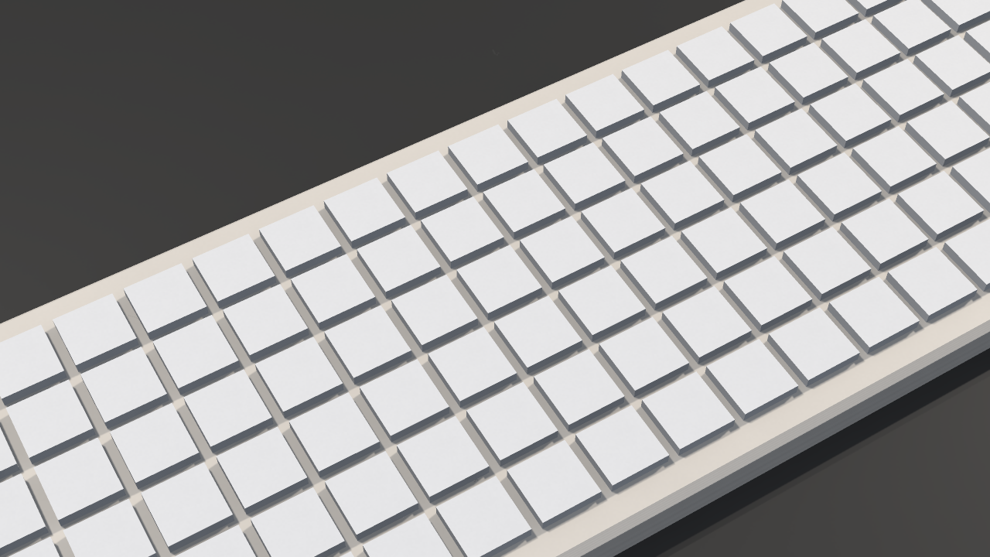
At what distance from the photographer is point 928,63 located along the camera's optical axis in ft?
1.420

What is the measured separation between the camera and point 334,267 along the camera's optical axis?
38.9cm

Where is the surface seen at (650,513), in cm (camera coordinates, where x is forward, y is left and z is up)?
(35.2, -3.6, -5.5)

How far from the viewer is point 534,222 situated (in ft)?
1.306

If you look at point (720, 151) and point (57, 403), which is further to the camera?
point (720, 151)

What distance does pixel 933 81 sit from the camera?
1.420 ft

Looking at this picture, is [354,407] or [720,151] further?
[720,151]

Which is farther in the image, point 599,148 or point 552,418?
point 599,148

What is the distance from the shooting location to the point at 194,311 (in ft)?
1.250

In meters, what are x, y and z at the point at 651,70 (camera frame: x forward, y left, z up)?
(0.431, -0.045, 0.059)

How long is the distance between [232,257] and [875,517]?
0.174 metres

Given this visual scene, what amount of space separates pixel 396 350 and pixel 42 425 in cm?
8.6

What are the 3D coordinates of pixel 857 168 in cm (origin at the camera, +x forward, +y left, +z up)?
(40.9, -9.8, 3.0)

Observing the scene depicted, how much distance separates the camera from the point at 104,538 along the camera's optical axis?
1.125 feet

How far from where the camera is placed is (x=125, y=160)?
0.434 m

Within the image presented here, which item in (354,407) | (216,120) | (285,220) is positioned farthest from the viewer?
(216,120)

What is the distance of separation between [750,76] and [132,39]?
0.614 ft

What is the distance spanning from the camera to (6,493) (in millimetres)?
350

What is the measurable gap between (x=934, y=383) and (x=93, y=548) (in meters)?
0.211

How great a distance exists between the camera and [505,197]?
1.323 ft

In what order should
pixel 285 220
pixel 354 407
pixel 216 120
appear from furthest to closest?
1. pixel 216 120
2. pixel 285 220
3. pixel 354 407

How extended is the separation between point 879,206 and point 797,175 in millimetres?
24

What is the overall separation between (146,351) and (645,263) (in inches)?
5.05
